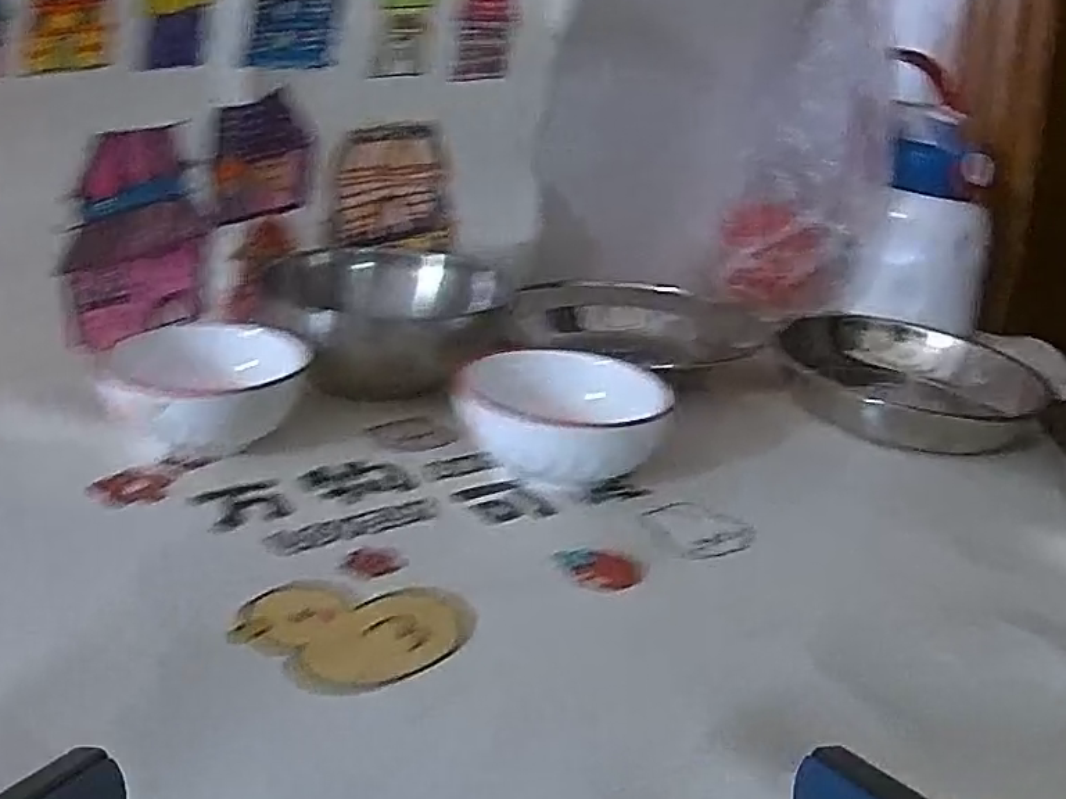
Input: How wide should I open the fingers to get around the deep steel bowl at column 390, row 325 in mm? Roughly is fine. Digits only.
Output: 105
